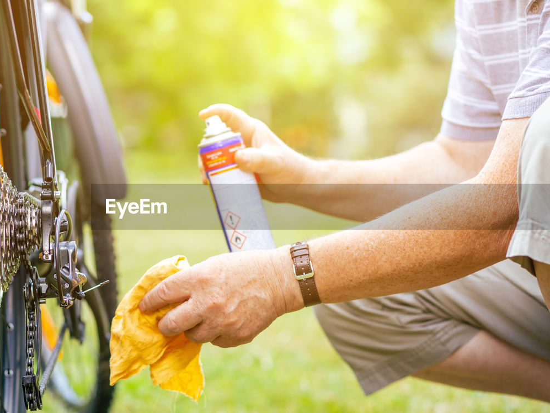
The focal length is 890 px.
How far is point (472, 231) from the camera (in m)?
0.91
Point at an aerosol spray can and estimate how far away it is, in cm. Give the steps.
Location: (234, 189)
Endpoints: (209, 117), (254, 249)
Apparent size = √((254 - 209)² + (249 - 117)²) = 139 px
True size ≈ 16.7 cm
Distance from the camera = focal length × true size / apparent size = 890 × 16.7 / 139 = 106.9 cm
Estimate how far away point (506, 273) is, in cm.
115.7
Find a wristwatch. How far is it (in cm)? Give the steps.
Location: (304, 273)
Endpoints: (297, 242), (312, 305)
Apparent size = √((312 - 297)² + (305 - 242)²) = 65 px
True size ≈ 6.9 cm
Distance from the camera = focal length × true size / apparent size = 890 × 6.9 / 65 = 94.5 cm
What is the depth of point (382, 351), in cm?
121.9
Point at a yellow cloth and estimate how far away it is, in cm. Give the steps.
Location: (151, 342)
Endpoints: (138, 282), (169, 390)
Apparent size = √((169 - 138)² + (390 - 282)²) = 112 px
True size ≈ 12.0 cm
Distance from the camera = focal length × true size / apparent size = 890 × 12.0 / 112 = 95.4 cm
